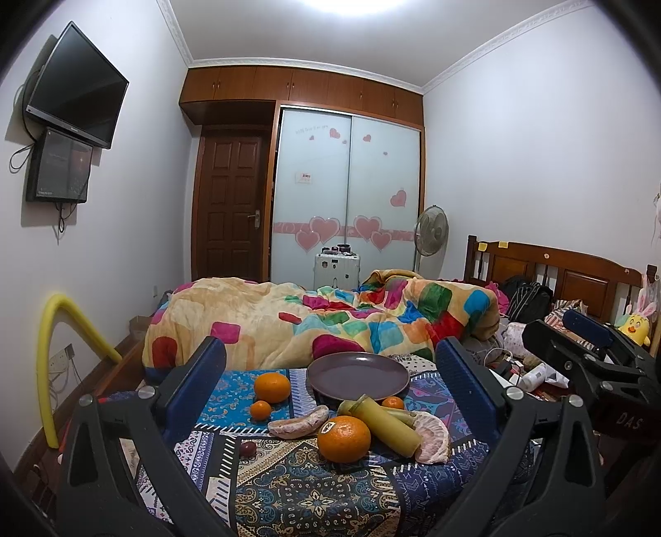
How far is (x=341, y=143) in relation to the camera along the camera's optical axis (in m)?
2.246

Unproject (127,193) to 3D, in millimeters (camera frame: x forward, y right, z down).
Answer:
(1290, -1418, -504)

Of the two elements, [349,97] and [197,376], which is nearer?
[197,376]

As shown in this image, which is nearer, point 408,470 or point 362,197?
point 408,470

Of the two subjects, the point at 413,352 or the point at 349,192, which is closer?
the point at 413,352

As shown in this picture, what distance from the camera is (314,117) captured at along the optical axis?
216.0cm

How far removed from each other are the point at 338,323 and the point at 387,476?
662mm

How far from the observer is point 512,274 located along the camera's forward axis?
1335 millimetres

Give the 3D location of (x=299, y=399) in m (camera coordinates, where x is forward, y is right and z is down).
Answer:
(0.393, -0.055, 0.230)

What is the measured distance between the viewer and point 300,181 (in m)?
2.239

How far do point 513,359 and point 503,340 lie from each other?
0.338ft

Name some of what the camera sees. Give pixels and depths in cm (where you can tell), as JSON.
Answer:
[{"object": "colourful quilt", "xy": [314, 318], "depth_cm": 80.4}, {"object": "dark red fruit", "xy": [246, 449], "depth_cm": 24.5}, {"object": "wooden headboard", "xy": [557, 269]}, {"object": "patterned cloth", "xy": [289, 483]}, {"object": "pomelo wedge", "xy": [433, 438], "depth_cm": 26.4}, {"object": "empty purple plate", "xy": [358, 375], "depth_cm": 46.9}]

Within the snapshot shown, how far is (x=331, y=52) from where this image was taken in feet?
5.838

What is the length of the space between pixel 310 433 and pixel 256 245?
263.6cm

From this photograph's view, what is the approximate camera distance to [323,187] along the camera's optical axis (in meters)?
2.284

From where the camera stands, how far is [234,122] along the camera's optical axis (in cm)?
245.8

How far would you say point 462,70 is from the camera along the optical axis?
157.6cm

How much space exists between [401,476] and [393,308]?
0.906 meters
